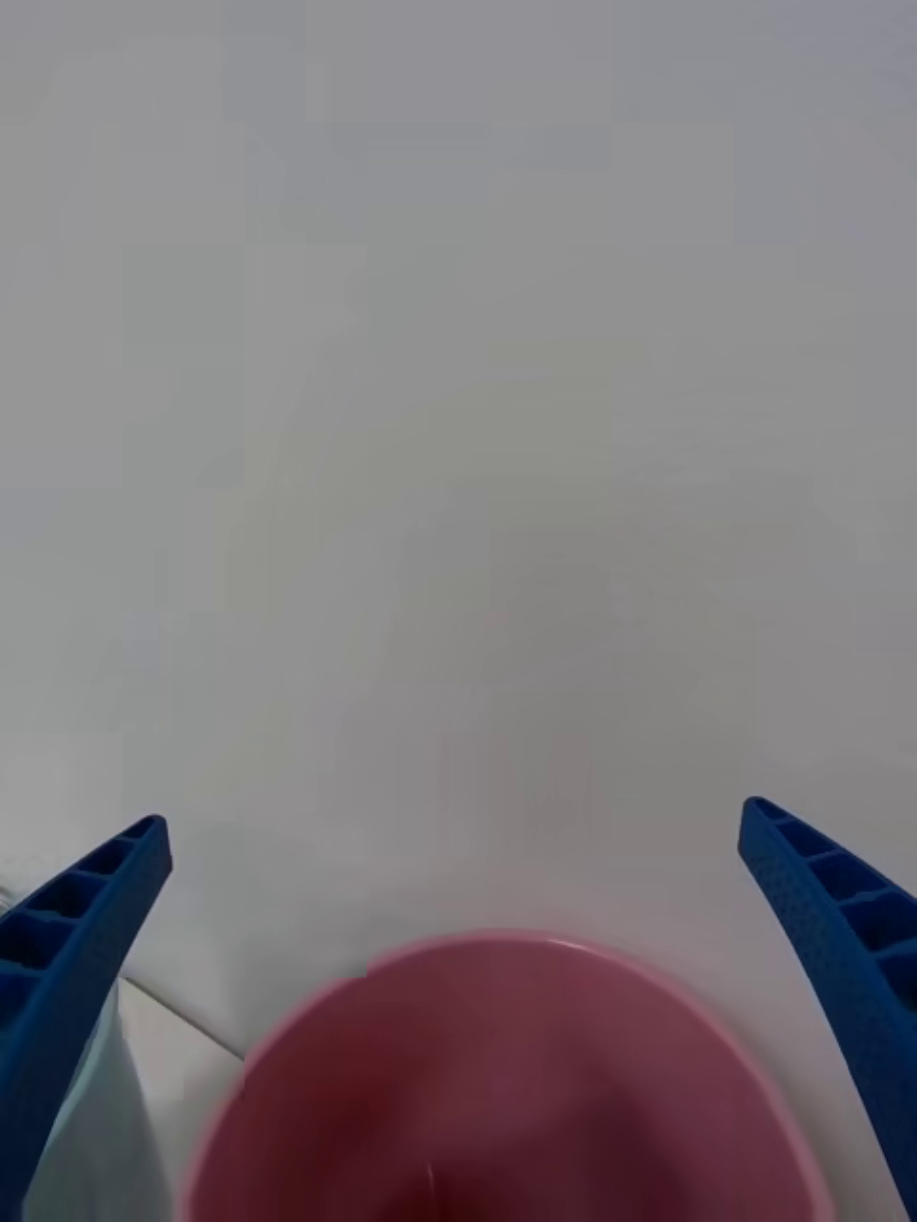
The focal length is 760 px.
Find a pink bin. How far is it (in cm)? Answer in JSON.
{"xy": [476, 1075], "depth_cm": 27.3}
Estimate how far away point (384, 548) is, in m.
0.254
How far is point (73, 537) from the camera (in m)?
0.354
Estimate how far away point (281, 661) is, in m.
0.304
